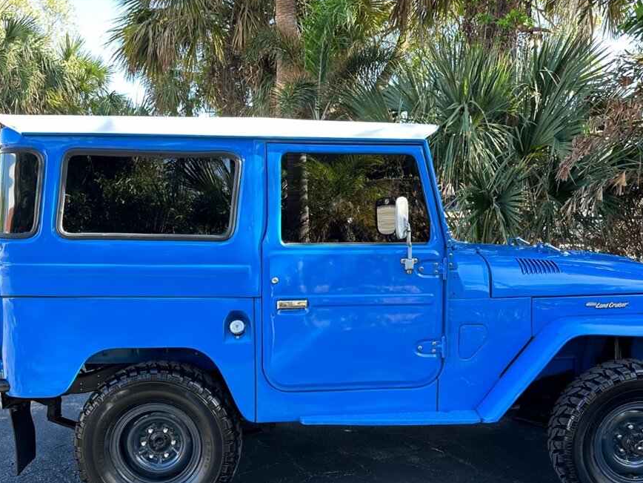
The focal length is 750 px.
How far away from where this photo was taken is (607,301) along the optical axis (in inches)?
168

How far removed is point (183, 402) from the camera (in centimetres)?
396

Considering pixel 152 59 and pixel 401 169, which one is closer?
pixel 401 169

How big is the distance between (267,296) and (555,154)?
4.35 m

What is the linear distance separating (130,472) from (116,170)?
1630 mm

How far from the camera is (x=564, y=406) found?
13.2 ft

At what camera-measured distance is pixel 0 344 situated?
4.17m

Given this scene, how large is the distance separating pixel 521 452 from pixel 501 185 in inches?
117

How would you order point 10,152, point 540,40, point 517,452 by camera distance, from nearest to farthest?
point 10,152
point 517,452
point 540,40

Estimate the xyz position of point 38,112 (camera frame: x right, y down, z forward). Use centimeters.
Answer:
(-665, -302, 1786)

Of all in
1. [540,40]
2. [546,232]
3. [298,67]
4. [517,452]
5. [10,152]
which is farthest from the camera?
[298,67]

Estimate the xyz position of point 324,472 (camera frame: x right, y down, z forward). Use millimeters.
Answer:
(17, 1479, 4721)

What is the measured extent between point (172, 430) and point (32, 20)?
17780mm

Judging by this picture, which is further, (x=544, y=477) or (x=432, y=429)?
(x=432, y=429)

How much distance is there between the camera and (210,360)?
4.08 m

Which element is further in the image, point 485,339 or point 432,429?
point 432,429

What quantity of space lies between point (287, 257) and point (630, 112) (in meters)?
4.19

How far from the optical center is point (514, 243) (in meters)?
5.35

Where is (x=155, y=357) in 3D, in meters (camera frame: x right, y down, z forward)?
(-0.93, 0.65, 4.15)

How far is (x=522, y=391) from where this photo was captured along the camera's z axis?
13.0 ft

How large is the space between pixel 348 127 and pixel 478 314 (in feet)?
4.12

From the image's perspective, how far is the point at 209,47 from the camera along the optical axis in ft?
46.0

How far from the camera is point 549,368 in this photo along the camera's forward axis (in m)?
4.43
